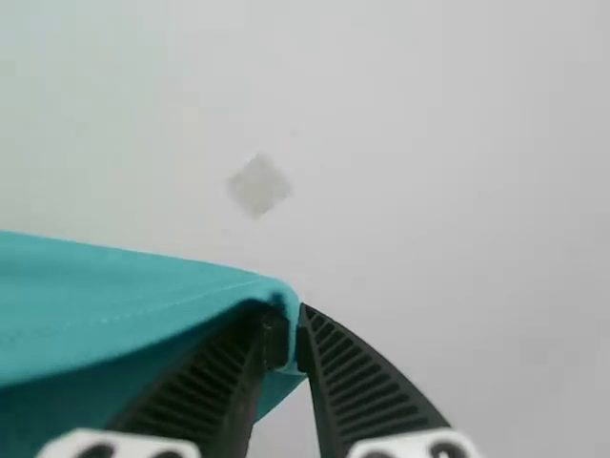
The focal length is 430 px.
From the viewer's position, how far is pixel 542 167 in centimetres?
30.9

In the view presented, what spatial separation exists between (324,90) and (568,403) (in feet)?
0.98

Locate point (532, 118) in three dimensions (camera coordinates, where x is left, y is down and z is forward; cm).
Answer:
(-15.4, -7.8, 30.4)

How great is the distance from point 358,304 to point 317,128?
0.13m

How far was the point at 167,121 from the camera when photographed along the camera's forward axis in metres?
0.28

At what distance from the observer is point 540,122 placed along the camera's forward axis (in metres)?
0.30

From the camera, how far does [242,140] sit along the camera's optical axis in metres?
0.29

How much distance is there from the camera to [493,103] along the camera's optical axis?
30.1cm

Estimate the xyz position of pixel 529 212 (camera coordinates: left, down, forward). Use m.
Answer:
(-0.155, -0.012, 0.311)

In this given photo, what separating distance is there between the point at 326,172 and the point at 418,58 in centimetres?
9.9

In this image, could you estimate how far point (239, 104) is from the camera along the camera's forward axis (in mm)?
286

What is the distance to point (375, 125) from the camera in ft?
0.97

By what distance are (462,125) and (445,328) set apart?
14.6 centimetres

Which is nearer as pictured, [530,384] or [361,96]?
[361,96]

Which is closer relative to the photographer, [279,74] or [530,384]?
[279,74]

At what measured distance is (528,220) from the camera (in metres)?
0.31

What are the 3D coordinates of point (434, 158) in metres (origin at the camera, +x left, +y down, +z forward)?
(-0.084, -0.049, 0.301)

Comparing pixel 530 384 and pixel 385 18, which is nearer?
pixel 385 18

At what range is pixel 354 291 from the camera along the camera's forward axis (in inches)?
12.04

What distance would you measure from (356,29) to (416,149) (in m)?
0.09
